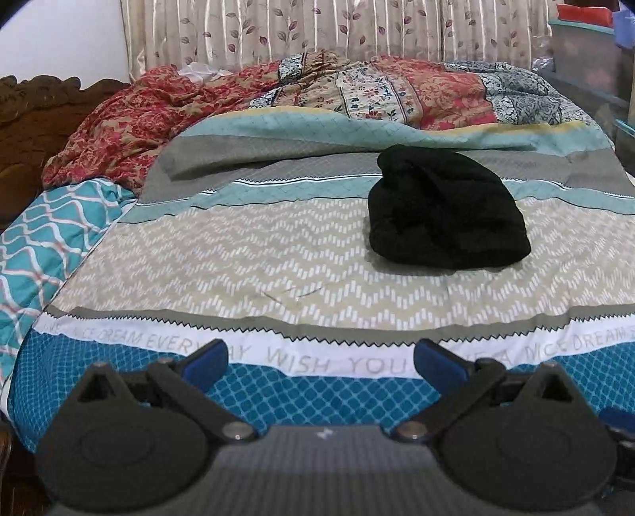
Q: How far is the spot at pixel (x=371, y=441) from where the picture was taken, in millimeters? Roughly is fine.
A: It's about 58 millimeters away.
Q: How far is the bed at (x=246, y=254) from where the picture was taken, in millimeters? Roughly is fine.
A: It's about 408 millimeters away.
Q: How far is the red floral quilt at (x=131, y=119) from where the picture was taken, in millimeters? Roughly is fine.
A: It's about 669 millimeters away.
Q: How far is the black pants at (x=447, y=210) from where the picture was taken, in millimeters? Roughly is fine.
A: It's about 343 millimeters away.
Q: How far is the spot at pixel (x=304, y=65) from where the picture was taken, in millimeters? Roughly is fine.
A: It's about 773 millimeters away.
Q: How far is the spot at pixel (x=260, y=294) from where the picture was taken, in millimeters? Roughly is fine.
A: It's about 341 millimeters away.
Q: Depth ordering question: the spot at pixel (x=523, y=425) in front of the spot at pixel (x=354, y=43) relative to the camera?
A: Yep
